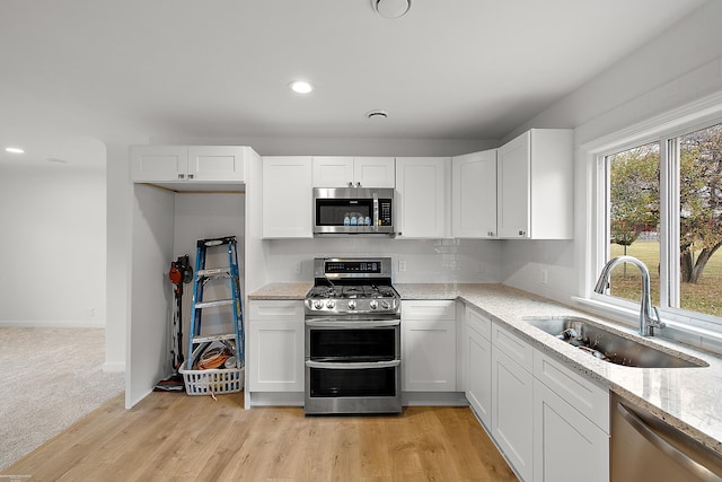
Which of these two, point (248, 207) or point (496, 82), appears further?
point (248, 207)

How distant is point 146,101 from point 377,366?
8.80 ft

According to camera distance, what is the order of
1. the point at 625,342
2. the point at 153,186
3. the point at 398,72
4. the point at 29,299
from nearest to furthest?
the point at 625,342 → the point at 398,72 → the point at 153,186 → the point at 29,299

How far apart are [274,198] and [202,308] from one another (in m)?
1.36

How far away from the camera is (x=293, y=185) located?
309 cm

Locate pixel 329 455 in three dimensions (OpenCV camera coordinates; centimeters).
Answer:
(-20, 140, 216)

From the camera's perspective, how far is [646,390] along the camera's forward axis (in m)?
1.09

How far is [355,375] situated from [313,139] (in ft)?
7.50

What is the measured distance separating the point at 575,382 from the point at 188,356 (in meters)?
3.04

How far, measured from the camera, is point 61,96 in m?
2.41

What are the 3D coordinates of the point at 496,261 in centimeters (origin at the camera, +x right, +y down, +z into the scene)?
(142, 21, 345)

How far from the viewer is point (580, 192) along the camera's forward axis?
7.44 feet

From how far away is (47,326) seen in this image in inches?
203

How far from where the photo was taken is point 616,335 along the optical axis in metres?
1.74

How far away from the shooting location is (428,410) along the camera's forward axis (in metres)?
2.73

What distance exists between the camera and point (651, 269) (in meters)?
1.83

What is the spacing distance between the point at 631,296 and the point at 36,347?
6316 millimetres

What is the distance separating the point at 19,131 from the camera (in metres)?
3.20

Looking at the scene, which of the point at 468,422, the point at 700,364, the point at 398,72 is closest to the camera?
the point at 700,364

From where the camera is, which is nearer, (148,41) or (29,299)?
(148,41)

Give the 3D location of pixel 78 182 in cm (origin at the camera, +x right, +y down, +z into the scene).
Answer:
(-437, -91, 511)

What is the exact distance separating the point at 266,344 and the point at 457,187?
7.18 ft
